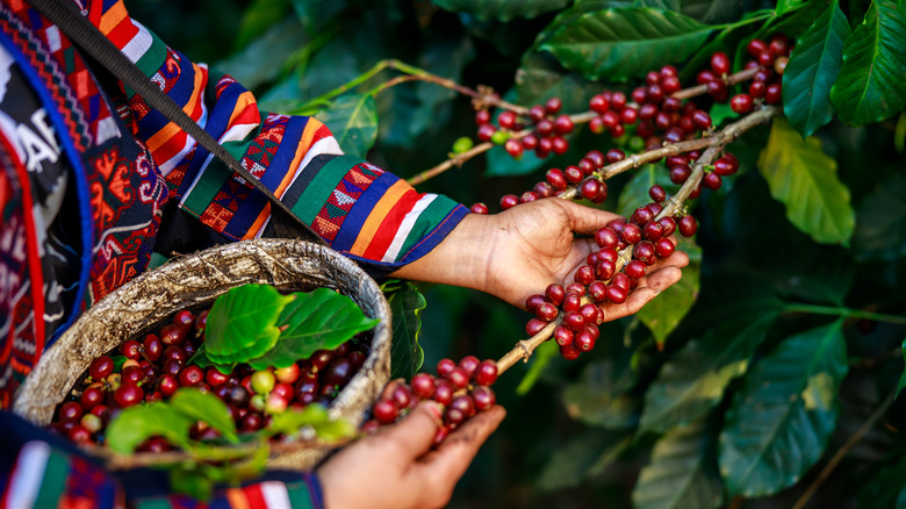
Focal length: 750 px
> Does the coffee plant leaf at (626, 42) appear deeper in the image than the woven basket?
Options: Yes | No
Yes
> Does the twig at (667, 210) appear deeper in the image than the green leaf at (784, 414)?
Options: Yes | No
No
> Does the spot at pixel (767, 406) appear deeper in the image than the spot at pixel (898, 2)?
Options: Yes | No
Yes
